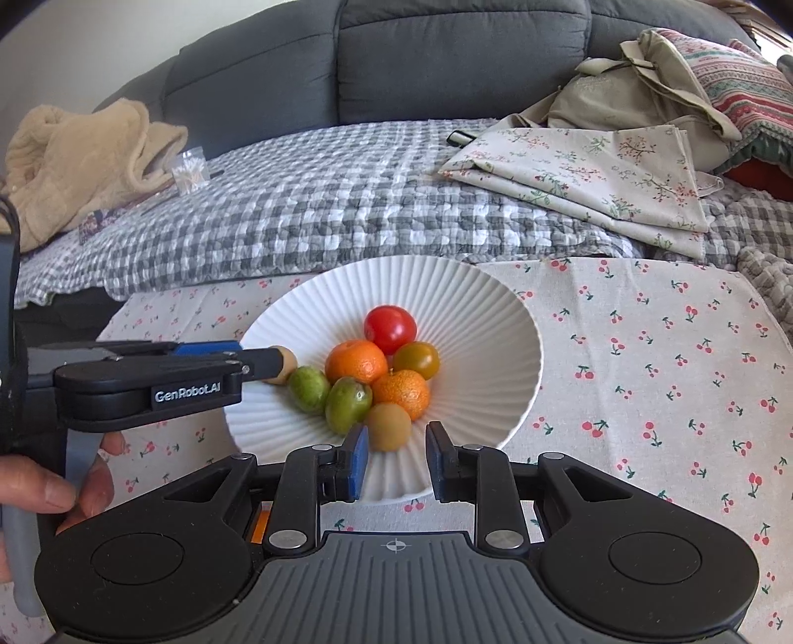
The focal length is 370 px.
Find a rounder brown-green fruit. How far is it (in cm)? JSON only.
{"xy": [389, 423], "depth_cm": 20.0}
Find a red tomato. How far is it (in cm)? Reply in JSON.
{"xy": [389, 327], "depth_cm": 25.9}
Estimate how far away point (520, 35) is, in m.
0.533
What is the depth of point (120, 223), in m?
0.606
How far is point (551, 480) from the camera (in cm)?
7.6
